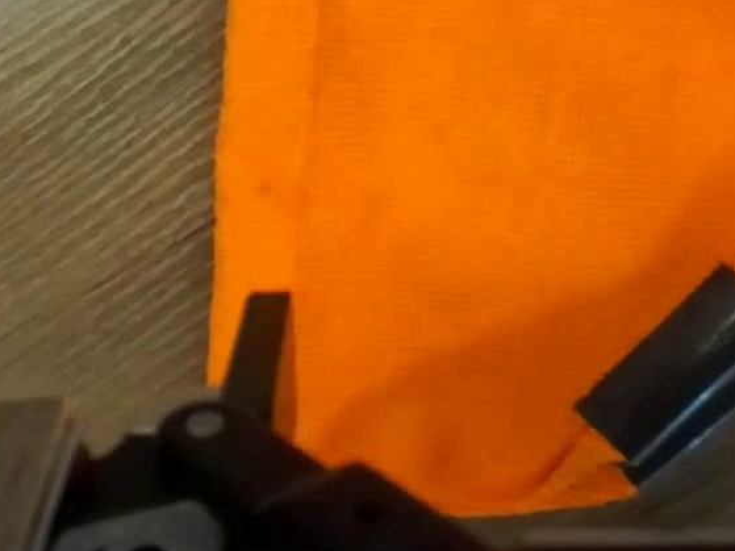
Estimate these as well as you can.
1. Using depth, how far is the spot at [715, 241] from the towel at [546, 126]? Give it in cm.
5.4
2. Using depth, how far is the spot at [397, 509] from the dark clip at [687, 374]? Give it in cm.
16.2
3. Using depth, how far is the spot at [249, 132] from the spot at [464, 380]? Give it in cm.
8.3
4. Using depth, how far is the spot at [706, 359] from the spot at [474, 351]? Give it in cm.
5.7
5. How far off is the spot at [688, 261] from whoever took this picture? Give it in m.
0.242
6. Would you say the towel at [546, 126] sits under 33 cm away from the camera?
Yes
